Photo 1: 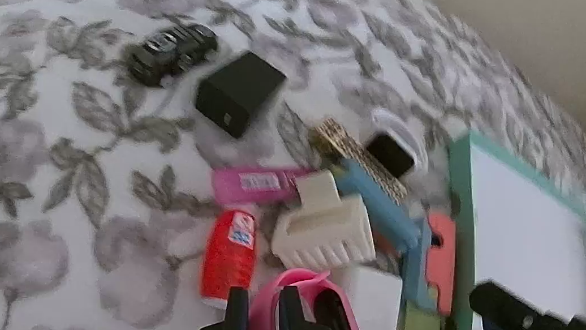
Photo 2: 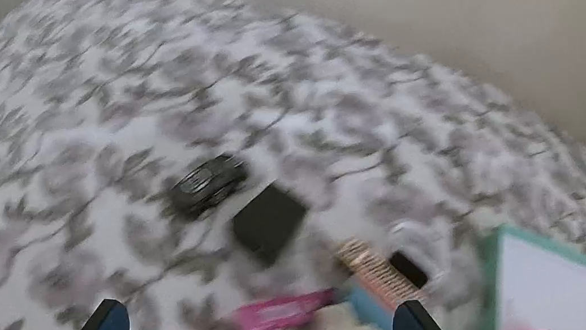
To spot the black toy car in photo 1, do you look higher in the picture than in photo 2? yes
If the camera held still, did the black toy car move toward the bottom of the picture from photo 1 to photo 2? yes
